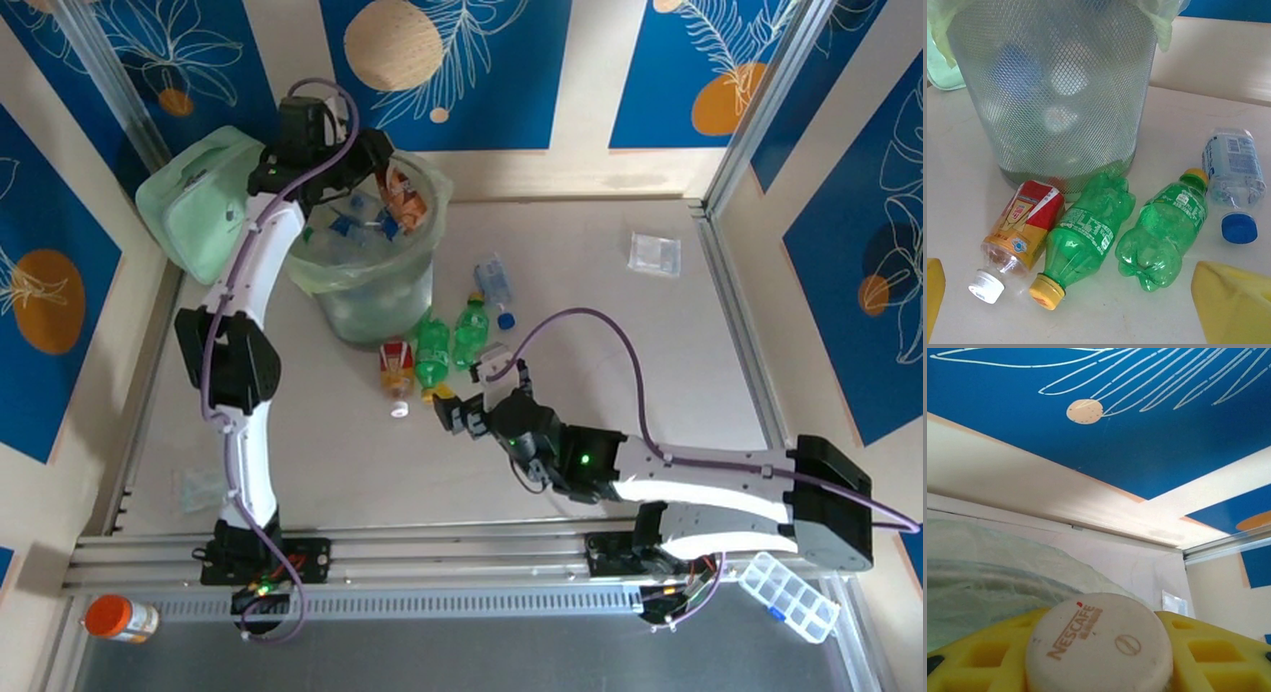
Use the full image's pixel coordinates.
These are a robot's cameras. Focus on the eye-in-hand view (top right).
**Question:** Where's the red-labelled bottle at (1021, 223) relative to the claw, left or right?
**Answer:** left

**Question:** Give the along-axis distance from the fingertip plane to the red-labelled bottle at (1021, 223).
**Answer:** 0.164 meters

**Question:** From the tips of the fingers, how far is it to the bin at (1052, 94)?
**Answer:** 0.198 meters

